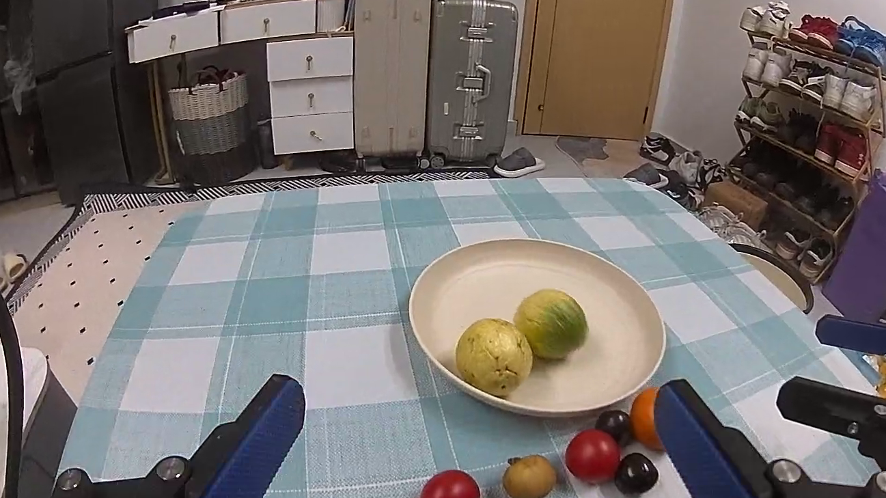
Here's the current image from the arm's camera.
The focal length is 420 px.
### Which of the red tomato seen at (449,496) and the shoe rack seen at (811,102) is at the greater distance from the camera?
the shoe rack

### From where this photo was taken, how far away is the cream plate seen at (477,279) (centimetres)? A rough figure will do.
approx. 41 centimetres

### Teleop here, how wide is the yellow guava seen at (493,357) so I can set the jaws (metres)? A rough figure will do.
approx. 0.05 metres

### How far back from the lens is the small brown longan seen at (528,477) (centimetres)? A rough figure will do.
approx. 22 centimetres

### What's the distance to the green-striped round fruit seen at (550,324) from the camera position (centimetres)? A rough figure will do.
approx. 31 centimetres

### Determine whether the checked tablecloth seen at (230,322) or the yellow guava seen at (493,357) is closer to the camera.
the yellow guava

